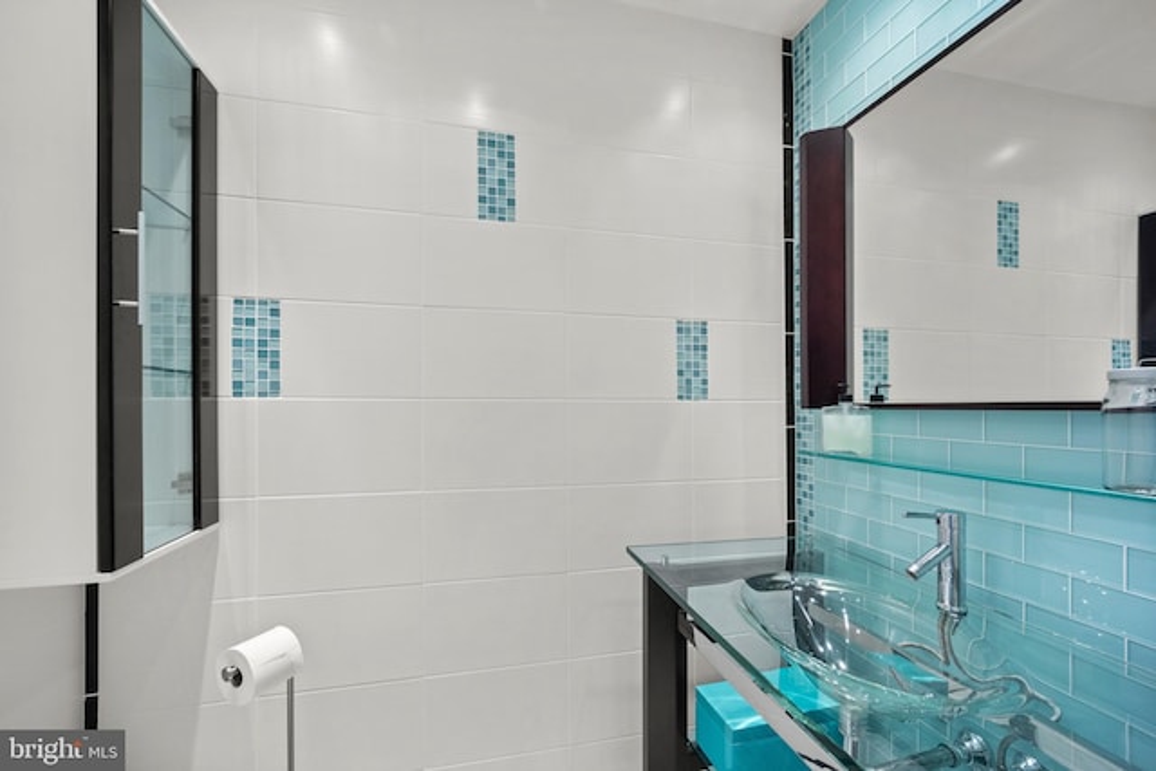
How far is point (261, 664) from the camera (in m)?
1.223
